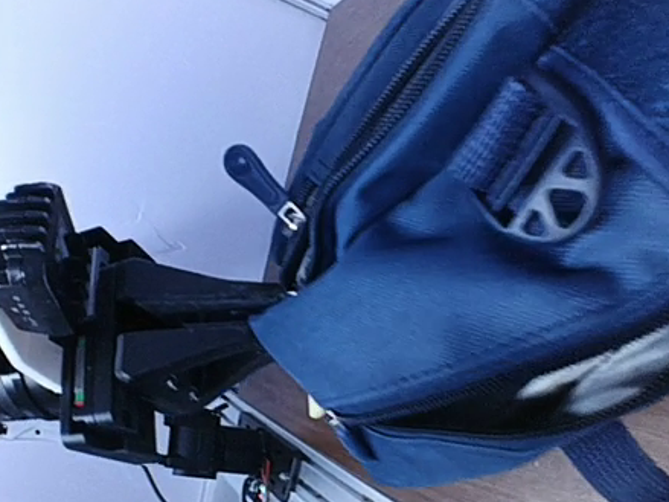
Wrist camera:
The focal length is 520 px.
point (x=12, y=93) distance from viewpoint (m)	0.68
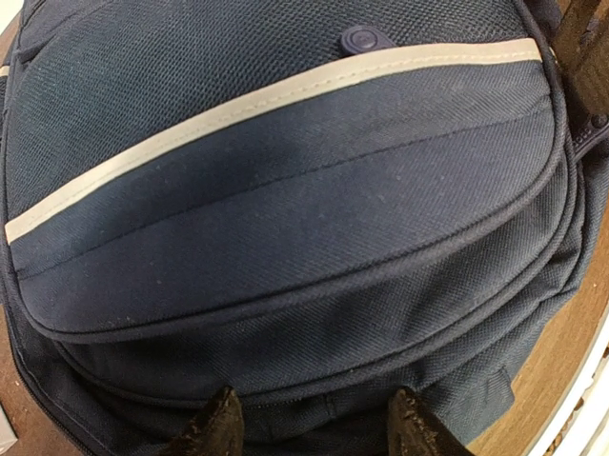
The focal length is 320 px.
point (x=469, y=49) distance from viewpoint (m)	0.08
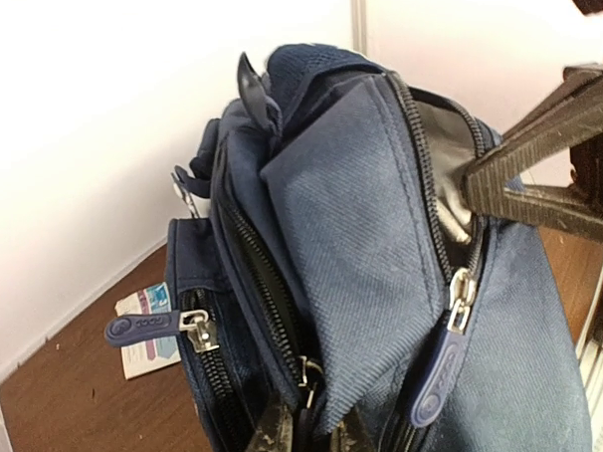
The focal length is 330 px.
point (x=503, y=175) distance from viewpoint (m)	0.10
